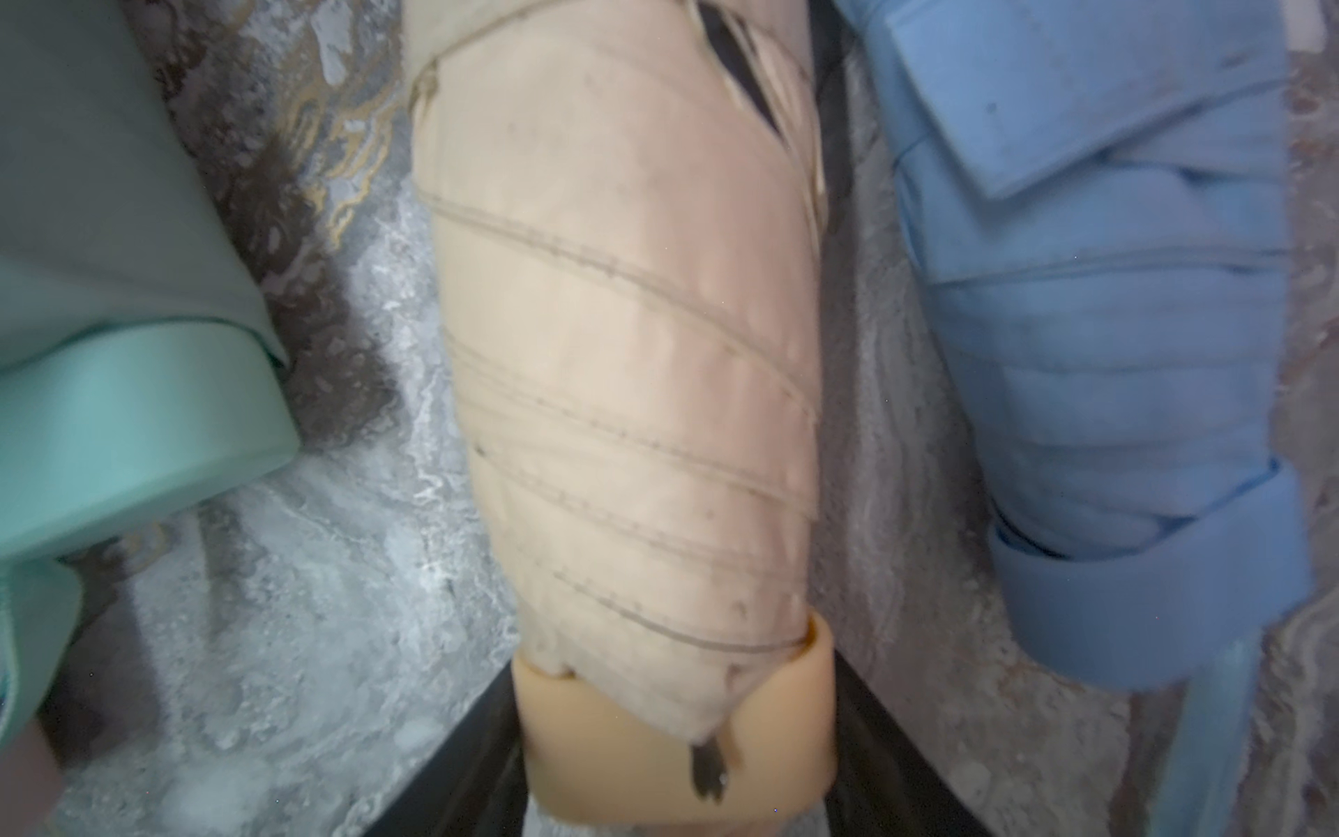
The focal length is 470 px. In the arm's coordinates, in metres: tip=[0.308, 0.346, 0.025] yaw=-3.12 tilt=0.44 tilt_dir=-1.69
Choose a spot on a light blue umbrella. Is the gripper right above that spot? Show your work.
Light blue umbrella: at (1085, 126)
Going straight down, the gripper lands at: (673, 678)
Gap right in the picture ~ 0.047 m
Gap up in the picture ~ 0.084 m
Picture right, in the arm's axes = (cos(yaw), sin(yaw)) = (cos(-3.12), sin(-3.12)) = (-1.000, -0.022)
Picture up, in the arm's axes = (-sin(yaw), cos(yaw)) = (0.022, -1.000)
Move = gap right * picture right + gap up * picture up = 0.047 * (-1.000, -0.022) + 0.084 * (0.022, -1.000) = (-0.045, -0.085) m
Goal = tip + move = (0.308, 0.346) + (-0.045, -0.085) = (0.263, 0.261) m
Length of the move = sqrt((-0.045)**2 + (-0.085)**2) = 0.096 m
Lined up (within 0.02 m)? 0.096 >= 0.02, so no
